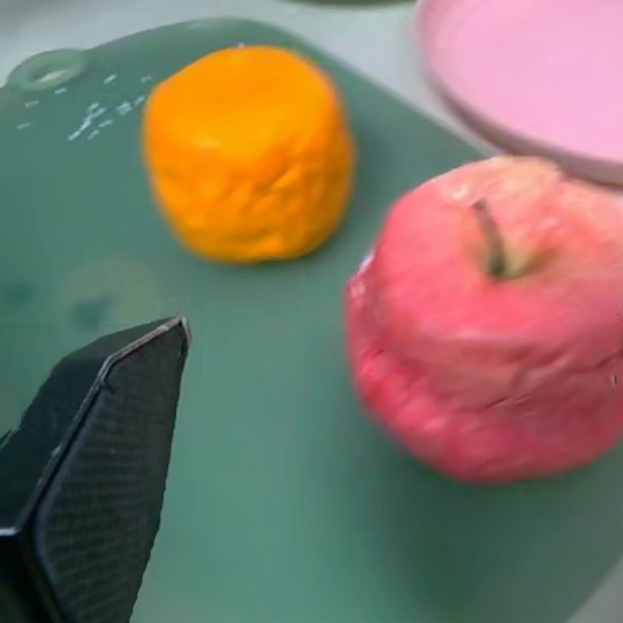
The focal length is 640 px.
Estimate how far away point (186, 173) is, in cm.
19.3
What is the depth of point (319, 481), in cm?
17.6
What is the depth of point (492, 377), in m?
0.13
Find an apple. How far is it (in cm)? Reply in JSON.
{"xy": [504, 314], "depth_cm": 12.9}
